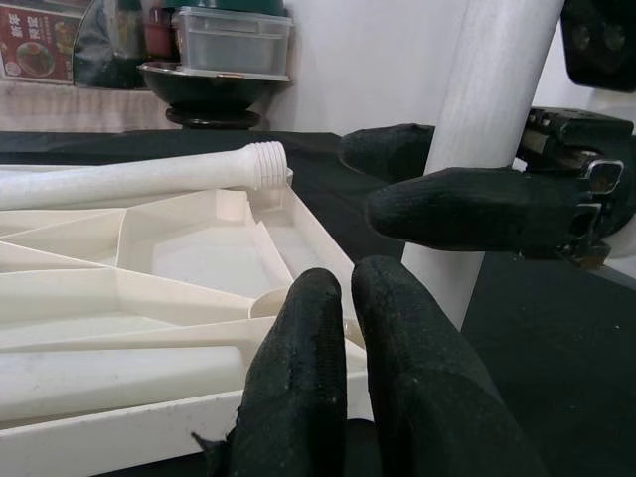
- d(the spot at [248, 223], the spot at [138, 16]) (centimetres): 113
- d(the spot at [7, 44], the spot at [213, 83]) (centimetres): 59
- d(the spot at [443, 331], the spot at [484, 236]) (centimetres): 7
- nearer item, the spot at [7, 44] vs the spot at [529, 146]: spot at [529, 146]
